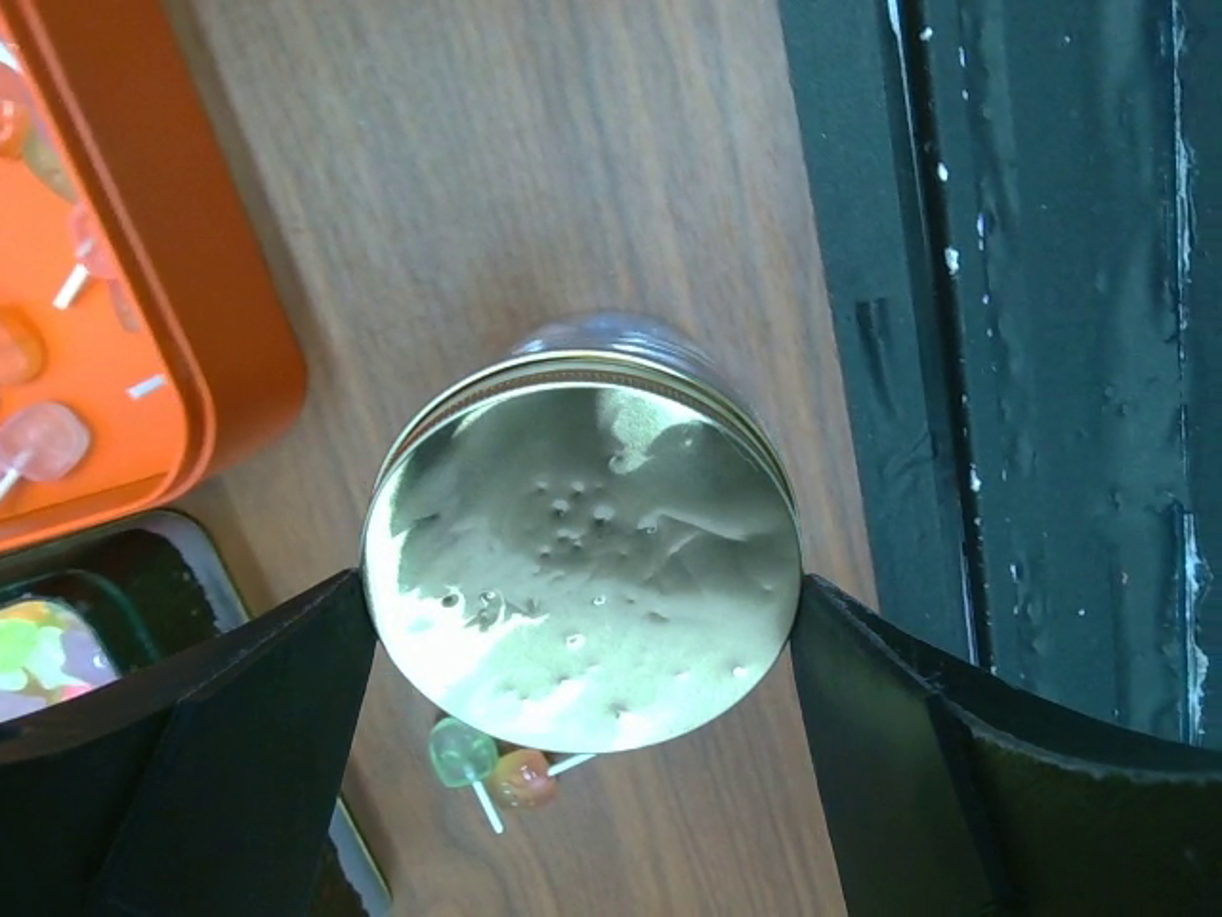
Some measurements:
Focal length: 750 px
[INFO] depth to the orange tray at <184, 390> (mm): 159
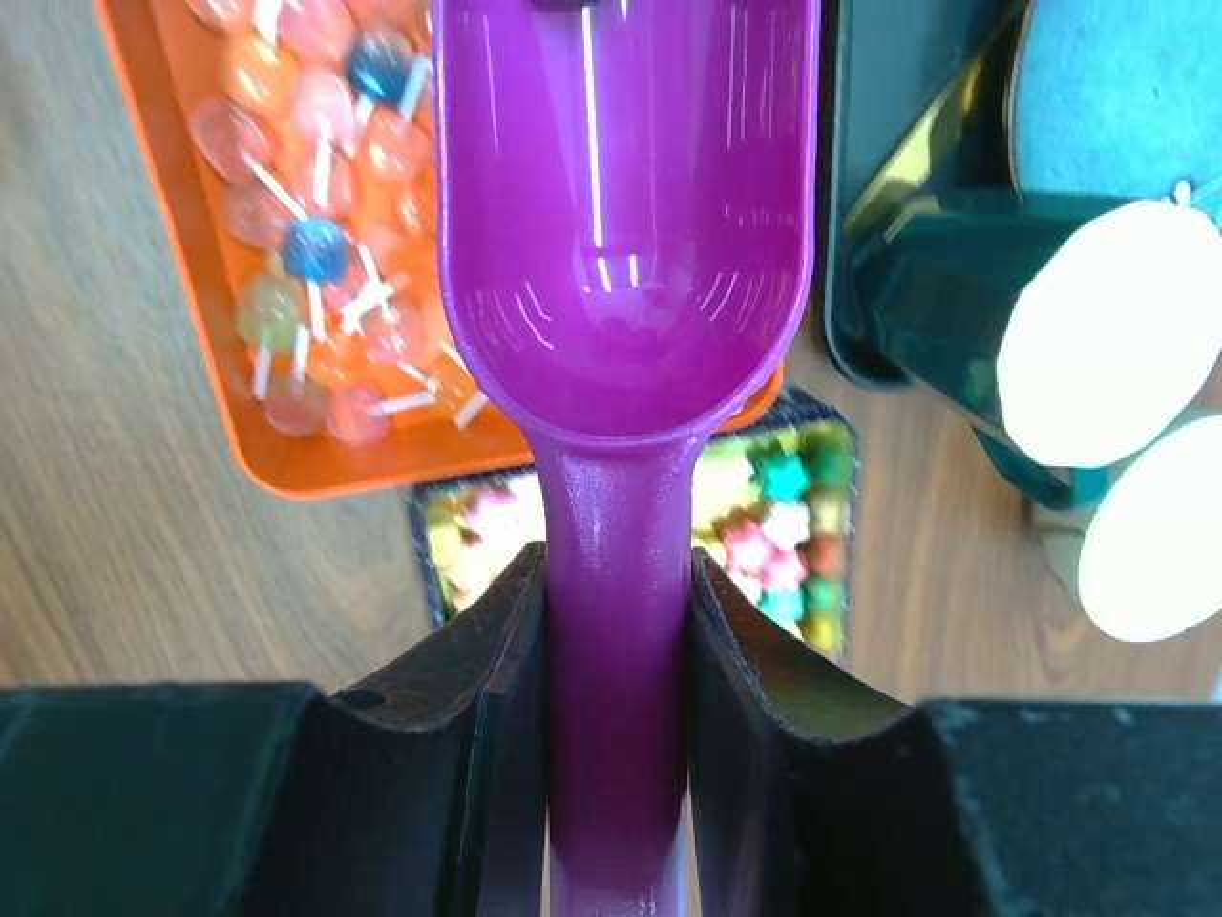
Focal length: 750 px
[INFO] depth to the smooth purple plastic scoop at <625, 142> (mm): 115
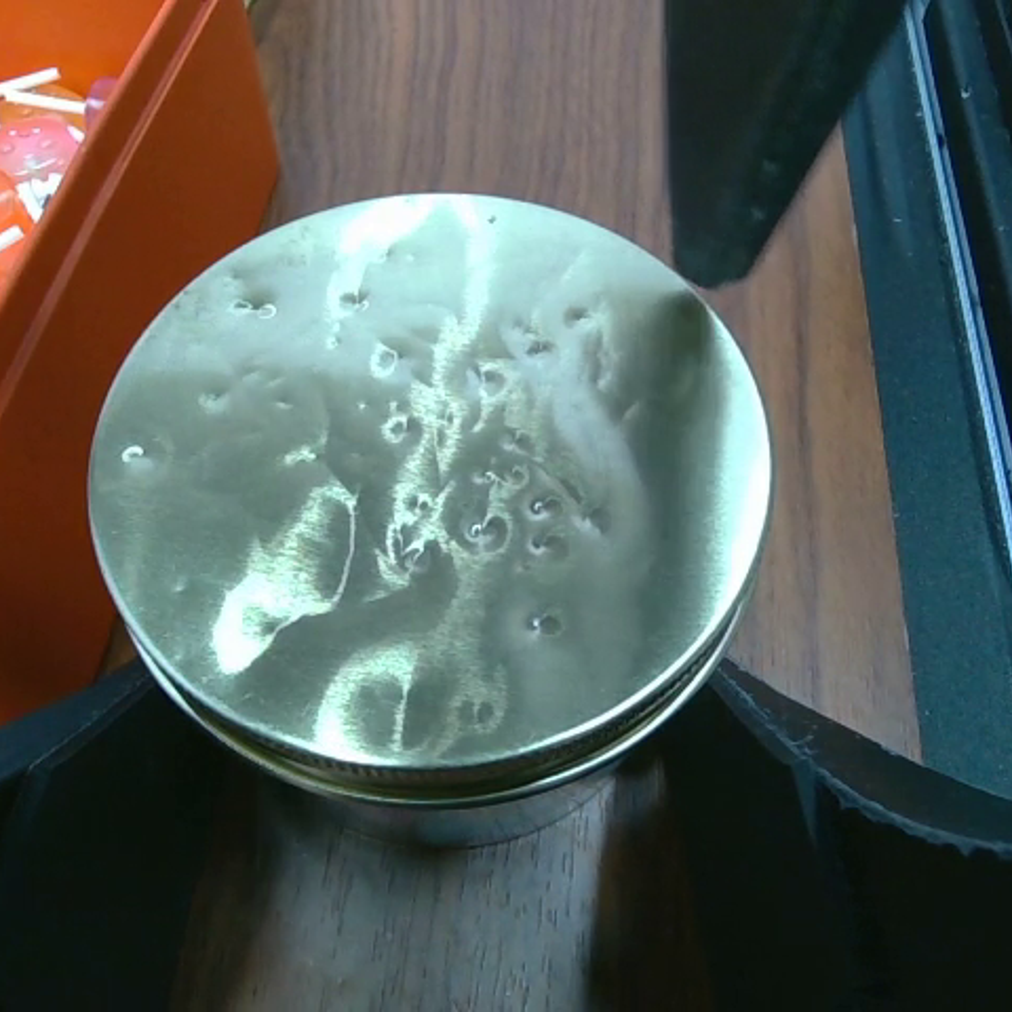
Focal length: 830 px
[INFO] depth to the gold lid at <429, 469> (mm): 96
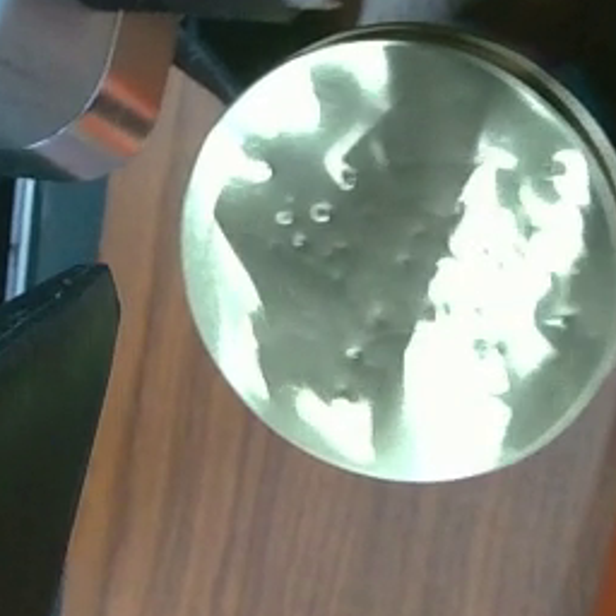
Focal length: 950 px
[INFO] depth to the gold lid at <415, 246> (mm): 166
